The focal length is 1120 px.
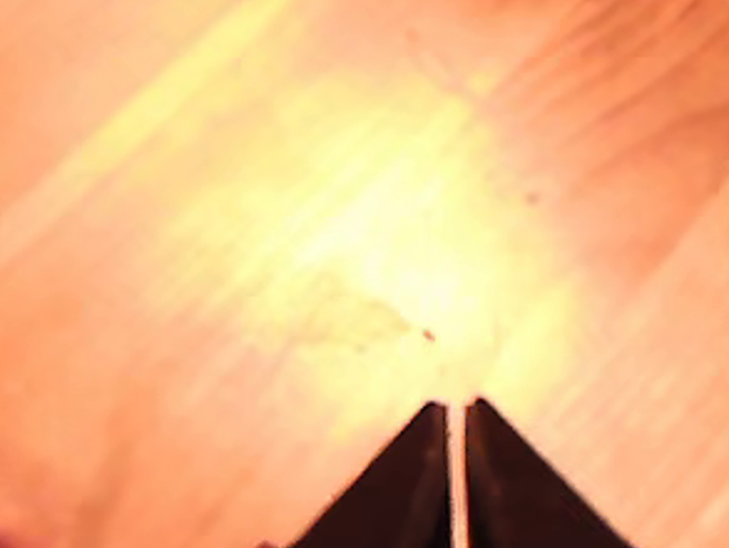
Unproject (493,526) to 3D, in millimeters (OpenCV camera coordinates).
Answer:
(12, 23, 102)

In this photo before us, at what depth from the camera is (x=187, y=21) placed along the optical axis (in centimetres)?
21.1

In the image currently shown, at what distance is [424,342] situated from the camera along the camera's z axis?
0.204m

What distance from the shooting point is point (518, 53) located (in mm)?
221

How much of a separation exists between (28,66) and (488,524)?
0.137m

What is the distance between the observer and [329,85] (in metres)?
0.213

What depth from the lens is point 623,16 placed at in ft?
0.743

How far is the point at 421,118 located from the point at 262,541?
8.2 centimetres

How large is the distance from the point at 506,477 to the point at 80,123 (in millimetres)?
123

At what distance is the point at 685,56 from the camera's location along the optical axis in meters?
0.227

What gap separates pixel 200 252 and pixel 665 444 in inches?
3.60

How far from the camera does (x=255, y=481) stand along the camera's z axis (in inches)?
7.63

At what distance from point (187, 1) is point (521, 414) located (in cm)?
9.9

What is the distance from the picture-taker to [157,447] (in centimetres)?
19.3

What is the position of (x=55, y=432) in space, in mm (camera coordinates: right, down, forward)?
(-50, 26, 191)

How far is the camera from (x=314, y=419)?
7.78 inches

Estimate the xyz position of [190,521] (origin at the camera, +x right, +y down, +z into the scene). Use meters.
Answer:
(-0.028, 0.041, 0.191)
